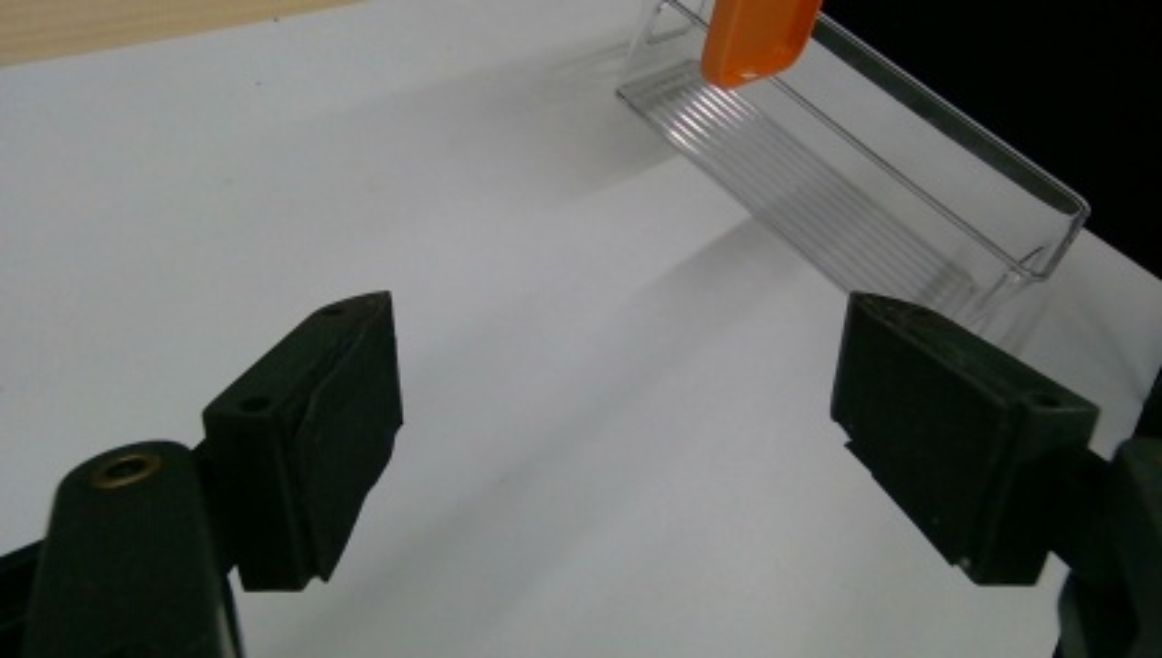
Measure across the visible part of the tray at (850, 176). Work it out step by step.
True span ~ 12.8 cm
Opposite edges: (791, 242), (908, 77)
Apparent span = sqrt((908 - 791)**2 + (242 - 77)**2) = 202 px
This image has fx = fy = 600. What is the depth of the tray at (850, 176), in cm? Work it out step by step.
Depth = focal length * true span / apparent span = 600 * 12.8 / 202 = 38.0 cm
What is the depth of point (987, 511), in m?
0.072
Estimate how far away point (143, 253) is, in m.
0.243
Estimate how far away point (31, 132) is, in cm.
26.2
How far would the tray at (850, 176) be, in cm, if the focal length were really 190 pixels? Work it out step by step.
Depth = focal length * true span / apparent span = 190 * 12.8 / 202 = 12.0 cm
